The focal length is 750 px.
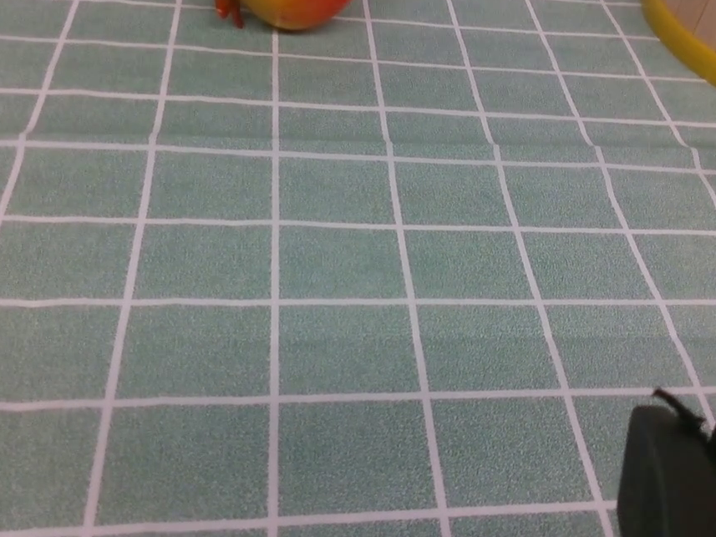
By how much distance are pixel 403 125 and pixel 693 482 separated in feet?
0.853

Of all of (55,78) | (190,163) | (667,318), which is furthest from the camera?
(55,78)

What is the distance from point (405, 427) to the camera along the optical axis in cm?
23.0

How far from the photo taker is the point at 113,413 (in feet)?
0.737

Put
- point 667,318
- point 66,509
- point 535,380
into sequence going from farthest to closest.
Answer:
point 667,318 → point 535,380 → point 66,509

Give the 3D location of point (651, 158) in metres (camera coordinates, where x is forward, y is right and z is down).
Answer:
(0.332, 0.131, -0.049)

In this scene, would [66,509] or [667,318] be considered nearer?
[66,509]

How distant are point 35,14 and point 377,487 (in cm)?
27.8

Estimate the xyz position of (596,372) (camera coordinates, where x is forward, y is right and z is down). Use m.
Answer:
(0.251, 0.081, 0.035)

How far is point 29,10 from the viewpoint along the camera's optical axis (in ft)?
1.190

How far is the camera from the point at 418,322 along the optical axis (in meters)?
0.258

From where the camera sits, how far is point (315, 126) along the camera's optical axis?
32.7 centimetres

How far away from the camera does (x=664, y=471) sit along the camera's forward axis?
0.304 feet

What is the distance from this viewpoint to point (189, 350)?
0.793ft

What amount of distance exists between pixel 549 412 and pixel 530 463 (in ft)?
0.065

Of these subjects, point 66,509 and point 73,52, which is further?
point 73,52

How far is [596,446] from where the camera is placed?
0.762 ft

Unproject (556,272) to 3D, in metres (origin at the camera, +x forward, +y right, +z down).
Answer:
(0.281, 0.075, 0.002)

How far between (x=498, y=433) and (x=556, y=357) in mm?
39

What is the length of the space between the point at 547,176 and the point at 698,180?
70 mm

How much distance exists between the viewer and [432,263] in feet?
0.909

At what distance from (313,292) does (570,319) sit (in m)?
0.092

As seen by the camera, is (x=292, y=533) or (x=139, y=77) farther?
(x=139, y=77)
